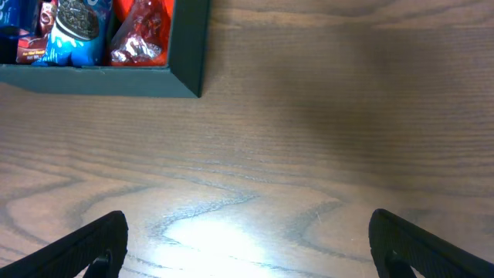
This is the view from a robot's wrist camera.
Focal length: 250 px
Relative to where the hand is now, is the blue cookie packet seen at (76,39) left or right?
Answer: left
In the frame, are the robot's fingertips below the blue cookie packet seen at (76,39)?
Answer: yes
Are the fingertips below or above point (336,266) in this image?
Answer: above
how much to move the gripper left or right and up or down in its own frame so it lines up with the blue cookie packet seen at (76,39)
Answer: left 149 mm, then up 59 mm
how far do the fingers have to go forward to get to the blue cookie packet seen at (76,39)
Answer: approx. 160 mm
